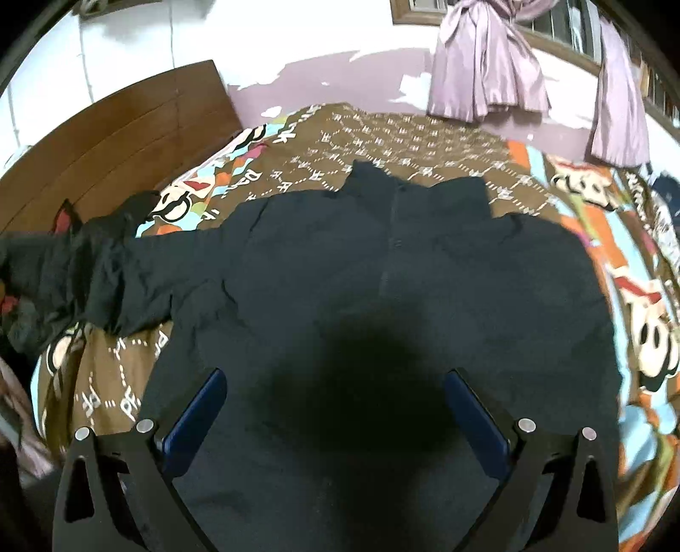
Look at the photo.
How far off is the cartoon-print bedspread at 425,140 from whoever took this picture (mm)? Close to 678mm.
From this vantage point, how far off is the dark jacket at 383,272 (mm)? 289mm from the camera.
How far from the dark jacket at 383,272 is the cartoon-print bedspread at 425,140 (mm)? That's roughly 643mm.
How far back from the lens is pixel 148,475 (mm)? It's about 41mm away.
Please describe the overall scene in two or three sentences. A black long-sleeved garment is spread out on a bed covered with a brown, patterned bedspread that has colourful cartoon faces along its border. A curved wooden board stands on the left, and light purple curtains hang by a window at the upper right. Two gripper fingers with blue pads are visible at the bottom of the view.
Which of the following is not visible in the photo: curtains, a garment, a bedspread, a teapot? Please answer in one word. Teapot
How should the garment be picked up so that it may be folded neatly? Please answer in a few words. Grip both shoulders and lift evenly.
